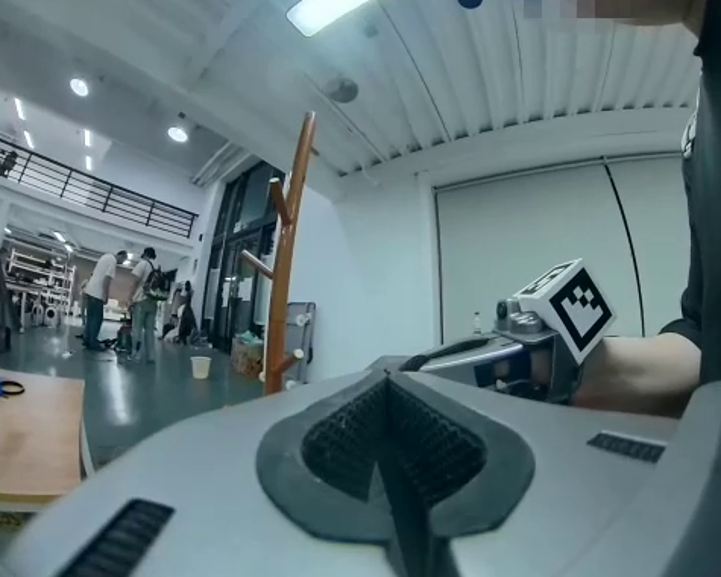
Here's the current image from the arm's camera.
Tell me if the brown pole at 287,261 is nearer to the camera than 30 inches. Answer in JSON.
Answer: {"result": true}
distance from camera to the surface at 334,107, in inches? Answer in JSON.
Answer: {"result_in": 60.4}
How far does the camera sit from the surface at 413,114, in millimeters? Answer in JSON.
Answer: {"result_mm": 1571}
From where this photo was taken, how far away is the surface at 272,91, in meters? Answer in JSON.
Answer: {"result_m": 1.345}
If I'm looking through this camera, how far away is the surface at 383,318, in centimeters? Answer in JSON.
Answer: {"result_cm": 213.1}
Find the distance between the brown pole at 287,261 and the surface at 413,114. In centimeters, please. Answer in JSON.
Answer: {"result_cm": 189.7}
